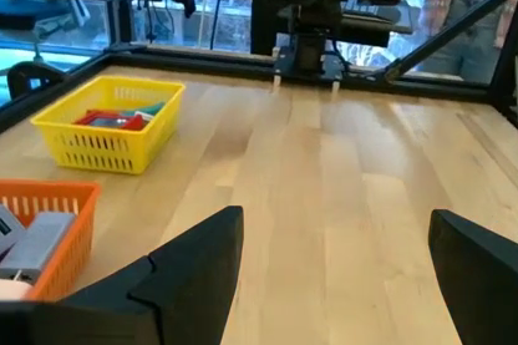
Can you see if the orange bin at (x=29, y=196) is left of the fingertips? yes
What advance is still needed to bring the fingertips level with the orange bin? around 17.6 centimetres
